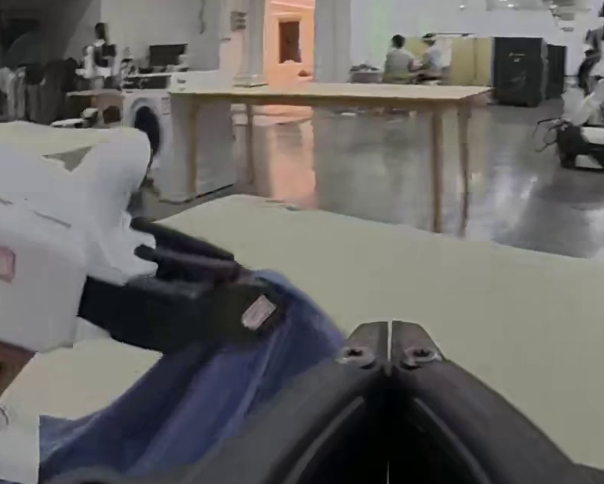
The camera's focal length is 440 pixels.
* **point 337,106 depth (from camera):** 1.92 m
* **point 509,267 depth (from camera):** 0.87 m
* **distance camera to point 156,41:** 6.99 m
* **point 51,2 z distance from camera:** 6.02 m
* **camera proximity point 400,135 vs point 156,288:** point 156,288
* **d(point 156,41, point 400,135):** 4.77 m
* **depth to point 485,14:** 6.78 m
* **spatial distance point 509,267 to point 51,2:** 8.10 m
